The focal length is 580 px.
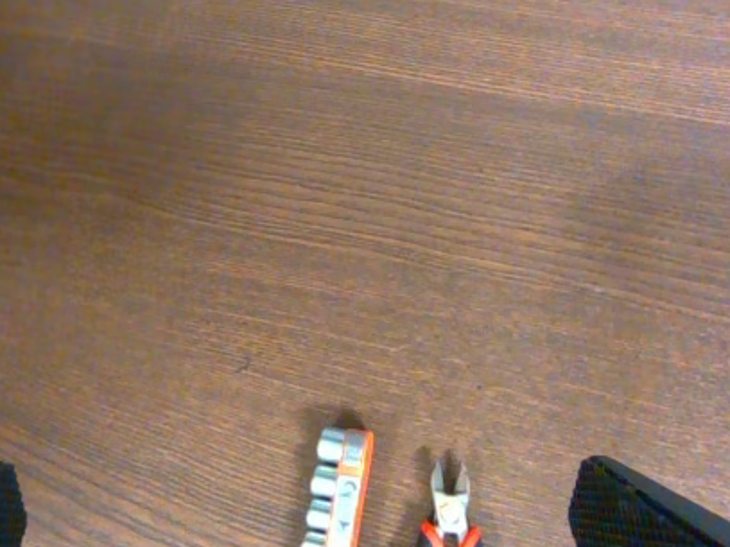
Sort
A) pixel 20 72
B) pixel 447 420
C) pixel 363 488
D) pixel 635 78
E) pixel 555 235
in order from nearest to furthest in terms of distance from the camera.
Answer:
pixel 363 488 → pixel 447 420 → pixel 555 235 → pixel 635 78 → pixel 20 72

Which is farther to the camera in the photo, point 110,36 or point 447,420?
point 110,36

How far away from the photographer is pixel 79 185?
32.3 centimetres

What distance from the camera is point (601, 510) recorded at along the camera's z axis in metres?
0.091

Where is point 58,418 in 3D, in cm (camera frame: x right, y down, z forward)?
(-15.6, 7.4, 28.0)

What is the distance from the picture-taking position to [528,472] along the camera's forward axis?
0.266m

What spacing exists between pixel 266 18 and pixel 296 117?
0.075 m

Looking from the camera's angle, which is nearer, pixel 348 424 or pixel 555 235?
pixel 348 424

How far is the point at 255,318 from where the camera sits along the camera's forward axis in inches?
11.56

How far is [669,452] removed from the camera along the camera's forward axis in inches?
10.50

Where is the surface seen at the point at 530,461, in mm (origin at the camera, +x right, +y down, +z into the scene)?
(73, 84, 267)

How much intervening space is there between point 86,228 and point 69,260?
0.068ft

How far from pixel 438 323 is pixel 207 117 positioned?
0.178 meters

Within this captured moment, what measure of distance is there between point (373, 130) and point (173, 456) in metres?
0.201

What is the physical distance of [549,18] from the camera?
343mm

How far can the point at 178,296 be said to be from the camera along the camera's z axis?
299mm

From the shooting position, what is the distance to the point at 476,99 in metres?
0.329

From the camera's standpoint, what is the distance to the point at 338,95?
1.095 feet

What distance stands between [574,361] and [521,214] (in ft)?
0.254

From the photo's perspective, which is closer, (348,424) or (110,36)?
(348,424)

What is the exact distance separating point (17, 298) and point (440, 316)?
0.228 meters

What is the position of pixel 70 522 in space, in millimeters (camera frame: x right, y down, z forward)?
(-142, 120, 264)

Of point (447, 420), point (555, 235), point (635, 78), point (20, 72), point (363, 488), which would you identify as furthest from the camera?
point (20, 72)
